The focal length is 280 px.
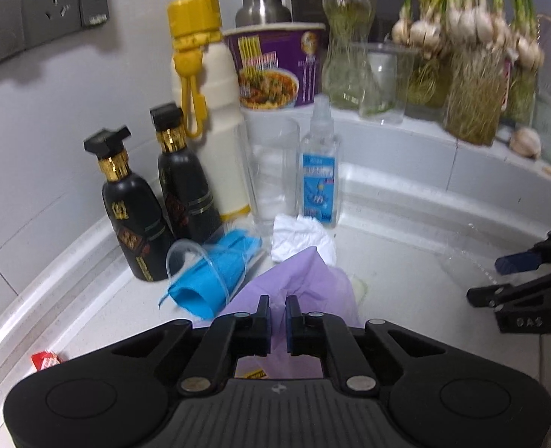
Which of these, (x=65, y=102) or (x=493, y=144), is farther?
(x=493, y=144)

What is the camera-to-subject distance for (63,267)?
8.03 inches

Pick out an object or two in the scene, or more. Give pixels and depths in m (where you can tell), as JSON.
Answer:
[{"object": "crumpled white tissue", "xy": [302, 239], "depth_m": 0.247}, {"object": "small red wrapper", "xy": [45, 359]}, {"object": "tall glass", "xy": [274, 172]}, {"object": "spray bottle", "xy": [319, 169], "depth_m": 0.261}, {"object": "clear cup", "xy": [212, 272]}, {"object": "noodle cup", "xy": [276, 66], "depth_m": 0.271}]

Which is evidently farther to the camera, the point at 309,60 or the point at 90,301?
the point at 309,60

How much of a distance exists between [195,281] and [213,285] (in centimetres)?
1.3

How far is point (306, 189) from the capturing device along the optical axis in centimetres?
28.0

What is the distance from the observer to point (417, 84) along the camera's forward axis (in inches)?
9.65

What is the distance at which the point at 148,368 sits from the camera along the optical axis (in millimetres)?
59

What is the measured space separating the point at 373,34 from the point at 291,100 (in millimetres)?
129

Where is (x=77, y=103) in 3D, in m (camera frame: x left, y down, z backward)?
(0.177, -0.110, -0.184)

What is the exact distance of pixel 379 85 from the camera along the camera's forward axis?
26.1 cm

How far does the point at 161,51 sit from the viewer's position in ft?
0.786

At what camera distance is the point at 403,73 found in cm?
24.3

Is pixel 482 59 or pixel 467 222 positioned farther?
pixel 467 222

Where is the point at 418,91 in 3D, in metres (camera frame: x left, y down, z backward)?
(-0.156, -0.146, -0.249)

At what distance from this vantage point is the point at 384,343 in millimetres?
72

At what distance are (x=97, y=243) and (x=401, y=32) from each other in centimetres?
38.1

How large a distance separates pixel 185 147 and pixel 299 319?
19.5cm
